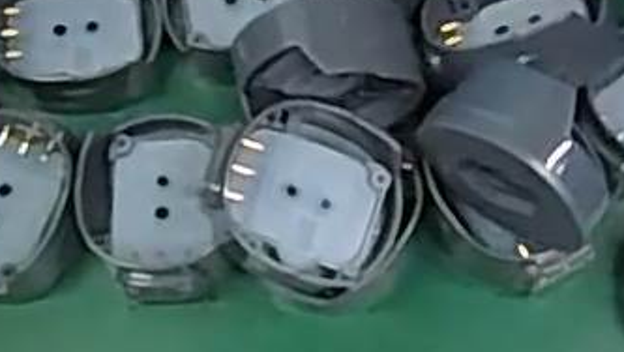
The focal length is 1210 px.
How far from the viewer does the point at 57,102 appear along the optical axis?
202 mm

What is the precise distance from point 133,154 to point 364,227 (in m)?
0.040

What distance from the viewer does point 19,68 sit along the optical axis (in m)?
0.196

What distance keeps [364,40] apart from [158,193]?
0.041 metres

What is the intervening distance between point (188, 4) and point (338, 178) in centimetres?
4.4

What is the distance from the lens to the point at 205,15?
0.200 m

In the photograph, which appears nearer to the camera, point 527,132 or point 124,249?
point 527,132

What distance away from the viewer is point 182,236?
185 millimetres

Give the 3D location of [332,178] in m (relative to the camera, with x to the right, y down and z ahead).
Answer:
(0.003, 0.000, 0.177)

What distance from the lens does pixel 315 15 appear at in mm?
178

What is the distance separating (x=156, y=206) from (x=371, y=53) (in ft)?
0.136

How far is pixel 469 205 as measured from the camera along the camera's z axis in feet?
0.605

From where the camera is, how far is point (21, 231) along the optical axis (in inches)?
7.39

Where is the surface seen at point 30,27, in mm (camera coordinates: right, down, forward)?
(-46, -25, 199)

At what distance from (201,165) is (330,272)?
0.029 meters

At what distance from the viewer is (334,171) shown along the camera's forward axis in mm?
178

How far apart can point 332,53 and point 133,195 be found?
4.0 cm

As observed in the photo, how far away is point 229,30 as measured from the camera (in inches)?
7.83

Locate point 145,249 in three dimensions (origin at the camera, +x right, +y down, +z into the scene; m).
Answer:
(-0.025, 0.011, 0.185)
